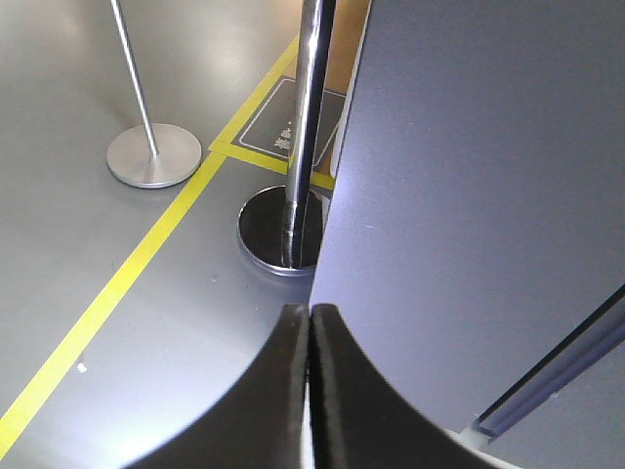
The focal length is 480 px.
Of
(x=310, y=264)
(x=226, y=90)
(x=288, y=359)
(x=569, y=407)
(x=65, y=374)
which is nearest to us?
(x=288, y=359)

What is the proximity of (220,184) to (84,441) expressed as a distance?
76.7 cm

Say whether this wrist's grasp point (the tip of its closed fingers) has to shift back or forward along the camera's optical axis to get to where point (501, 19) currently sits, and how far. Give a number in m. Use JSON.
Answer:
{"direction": "forward", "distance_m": 0.304}

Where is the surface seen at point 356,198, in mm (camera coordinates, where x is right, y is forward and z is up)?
(57, 633, 24)

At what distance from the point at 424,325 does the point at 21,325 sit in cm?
91.7

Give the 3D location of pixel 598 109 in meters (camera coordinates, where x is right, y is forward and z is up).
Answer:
(0.263, 0.451, 0.099)

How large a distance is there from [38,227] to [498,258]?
3.920 ft

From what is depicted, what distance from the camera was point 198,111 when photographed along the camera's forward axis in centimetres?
171.0

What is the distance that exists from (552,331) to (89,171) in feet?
4.303

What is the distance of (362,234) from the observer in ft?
2.223

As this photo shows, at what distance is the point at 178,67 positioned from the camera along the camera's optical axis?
189.4 centimetres

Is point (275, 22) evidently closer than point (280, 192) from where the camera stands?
No

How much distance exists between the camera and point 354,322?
2.742 ft

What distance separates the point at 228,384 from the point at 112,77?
129.1 cm

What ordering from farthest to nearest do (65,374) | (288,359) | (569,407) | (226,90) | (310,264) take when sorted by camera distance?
(226,90) > (310,264) > (65,374) > (569,407) > (288,359)

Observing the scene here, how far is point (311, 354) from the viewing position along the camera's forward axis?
10.2 cm

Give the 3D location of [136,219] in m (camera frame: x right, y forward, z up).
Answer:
(-0.495, 1.354, -0.006)

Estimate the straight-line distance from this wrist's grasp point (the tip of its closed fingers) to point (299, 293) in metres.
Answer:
1.125

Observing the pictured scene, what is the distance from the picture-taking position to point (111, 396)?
102.4 centimetres

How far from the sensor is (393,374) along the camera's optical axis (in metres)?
0.916

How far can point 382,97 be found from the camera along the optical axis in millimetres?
517

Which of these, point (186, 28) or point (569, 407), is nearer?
point (569, 407)

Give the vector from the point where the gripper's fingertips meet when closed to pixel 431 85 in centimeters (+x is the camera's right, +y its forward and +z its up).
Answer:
(11.8, 36.9, 16.3)

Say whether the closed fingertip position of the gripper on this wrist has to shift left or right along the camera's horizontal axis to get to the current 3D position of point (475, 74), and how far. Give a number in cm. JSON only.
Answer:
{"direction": "right", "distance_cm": 15.5}

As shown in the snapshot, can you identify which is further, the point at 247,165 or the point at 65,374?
the point at 247,165

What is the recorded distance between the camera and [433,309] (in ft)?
2.426

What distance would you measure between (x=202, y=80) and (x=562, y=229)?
5.120 feet
